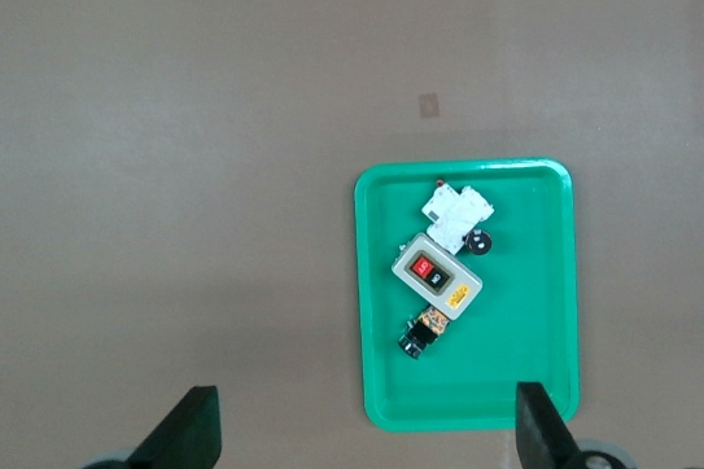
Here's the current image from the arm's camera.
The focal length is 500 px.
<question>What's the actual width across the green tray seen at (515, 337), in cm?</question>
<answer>Around 26.1 centimeters, I'd say.</answer>
